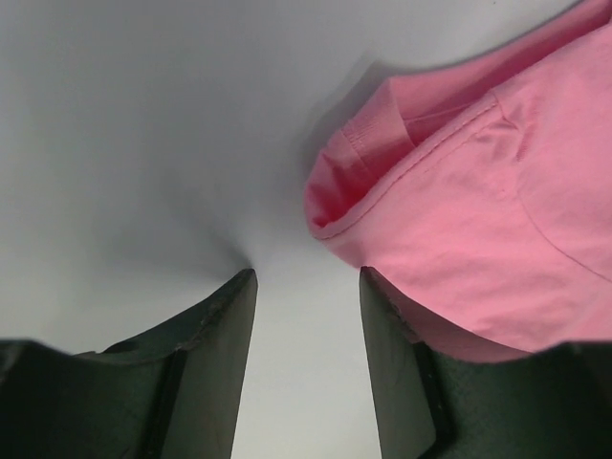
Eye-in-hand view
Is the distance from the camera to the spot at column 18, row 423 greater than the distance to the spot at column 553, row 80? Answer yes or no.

No

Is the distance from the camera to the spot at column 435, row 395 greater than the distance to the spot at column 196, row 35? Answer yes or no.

No

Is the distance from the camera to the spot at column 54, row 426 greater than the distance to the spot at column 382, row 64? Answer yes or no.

No

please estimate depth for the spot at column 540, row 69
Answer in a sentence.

The camera depth at the spot at column 540, row 69 is 12 cm.

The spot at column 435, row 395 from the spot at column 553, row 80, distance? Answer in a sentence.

distance from the spot at column 435, row 395 to the spot at column 553, row 80 is roughly 12 cm

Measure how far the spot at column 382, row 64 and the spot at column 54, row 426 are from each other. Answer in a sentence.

The 3D distance between the spot at column 382, row 64 and the spot at column 54, row 426 comes to 12 cm.

